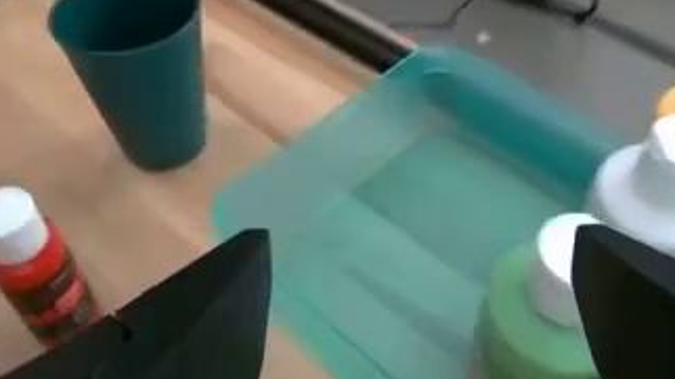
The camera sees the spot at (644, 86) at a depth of 1716 mm.
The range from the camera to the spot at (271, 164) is 353 mm.
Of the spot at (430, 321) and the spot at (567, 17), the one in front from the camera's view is the spot at (430, 321).
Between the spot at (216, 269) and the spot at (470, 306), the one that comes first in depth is the spot at (216, 269).
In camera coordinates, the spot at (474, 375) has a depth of 249 mm.
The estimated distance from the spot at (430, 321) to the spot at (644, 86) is 1581 mm.
